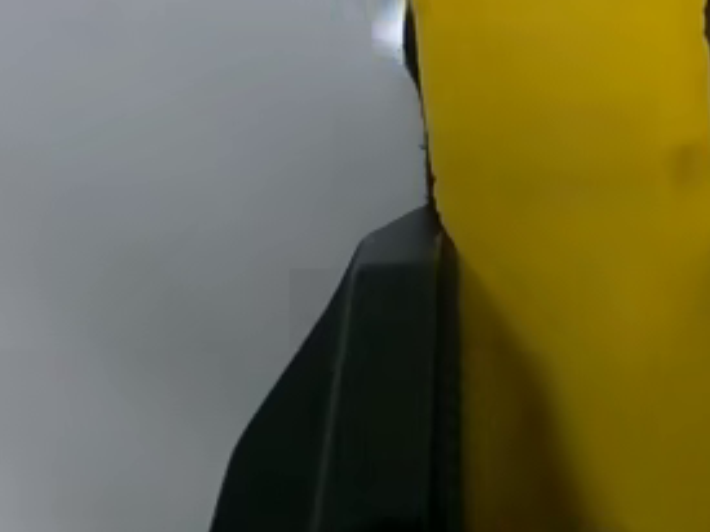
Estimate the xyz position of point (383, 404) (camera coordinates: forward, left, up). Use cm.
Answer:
(7.1, -0.2, -0.9)

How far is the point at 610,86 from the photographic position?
0.087m

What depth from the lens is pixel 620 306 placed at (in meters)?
0.085

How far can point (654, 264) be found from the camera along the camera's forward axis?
0.085 metres

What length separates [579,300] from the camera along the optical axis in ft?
0.281

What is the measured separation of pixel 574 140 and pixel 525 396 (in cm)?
2.2

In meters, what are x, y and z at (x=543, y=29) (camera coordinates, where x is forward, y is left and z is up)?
(0.089, -0.017, 0.021)

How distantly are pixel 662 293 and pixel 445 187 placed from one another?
2.1cm

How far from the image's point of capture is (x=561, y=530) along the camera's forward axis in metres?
0.086

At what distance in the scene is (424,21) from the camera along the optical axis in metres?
0.094

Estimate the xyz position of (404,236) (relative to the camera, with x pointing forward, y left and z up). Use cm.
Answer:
(8.9, -0.4, 0.3)

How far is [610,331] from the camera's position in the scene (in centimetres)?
8.5

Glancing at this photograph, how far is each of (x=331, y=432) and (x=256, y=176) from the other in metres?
0.068

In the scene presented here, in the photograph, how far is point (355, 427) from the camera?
2.74 inches

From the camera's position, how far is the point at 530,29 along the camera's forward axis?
0.090m

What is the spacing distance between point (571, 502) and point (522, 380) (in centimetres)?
1.1
